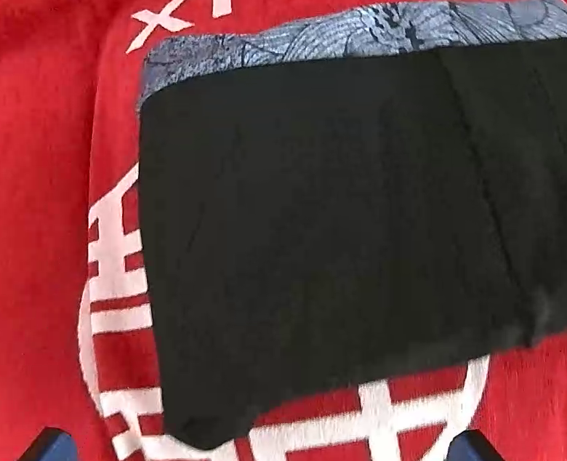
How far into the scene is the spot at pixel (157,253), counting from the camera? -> 20.3 cm
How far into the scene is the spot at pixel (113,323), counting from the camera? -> 28.6 cm
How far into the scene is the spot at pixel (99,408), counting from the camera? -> 27.3 cm
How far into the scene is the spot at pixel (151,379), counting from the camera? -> 27.1 cm
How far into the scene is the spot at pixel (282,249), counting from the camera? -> 19.6 cm
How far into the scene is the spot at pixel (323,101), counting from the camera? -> 21.3 cm
